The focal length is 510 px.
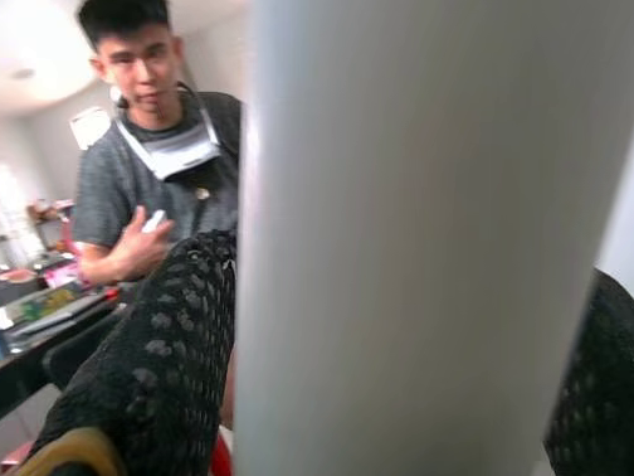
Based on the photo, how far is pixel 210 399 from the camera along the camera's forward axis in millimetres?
63

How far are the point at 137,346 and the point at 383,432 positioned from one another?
32 millimetres

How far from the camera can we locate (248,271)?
0.183ft

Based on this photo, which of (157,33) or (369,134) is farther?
(157,33)

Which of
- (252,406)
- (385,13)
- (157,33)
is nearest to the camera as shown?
(385,13)

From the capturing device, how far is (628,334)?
0.061 m

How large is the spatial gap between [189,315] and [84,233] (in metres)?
1.064

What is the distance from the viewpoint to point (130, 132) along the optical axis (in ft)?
3.427

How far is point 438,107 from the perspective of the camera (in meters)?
0.040

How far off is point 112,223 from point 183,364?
106.0 cm

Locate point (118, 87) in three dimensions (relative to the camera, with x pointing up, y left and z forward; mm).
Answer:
(283, 372, 942)

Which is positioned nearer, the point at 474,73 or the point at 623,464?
the point at 474,73

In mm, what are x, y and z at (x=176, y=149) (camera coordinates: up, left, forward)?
(186, 292, 1054)

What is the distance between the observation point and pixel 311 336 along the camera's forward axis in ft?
0.171

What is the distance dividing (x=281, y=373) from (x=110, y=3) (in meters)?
0.957

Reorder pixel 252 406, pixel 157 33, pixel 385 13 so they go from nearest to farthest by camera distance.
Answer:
1. pixel 385 13
2. pixel 252 406
3. pixel 157 33

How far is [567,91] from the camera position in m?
0.040

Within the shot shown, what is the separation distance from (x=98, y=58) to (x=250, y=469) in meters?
0.988

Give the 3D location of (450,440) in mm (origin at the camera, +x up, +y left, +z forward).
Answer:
(-21, -14, 55)

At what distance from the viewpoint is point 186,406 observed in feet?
0.211

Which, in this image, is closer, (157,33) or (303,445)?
(303,445)

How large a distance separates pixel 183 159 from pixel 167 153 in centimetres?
3.4

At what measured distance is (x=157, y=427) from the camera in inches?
2.52
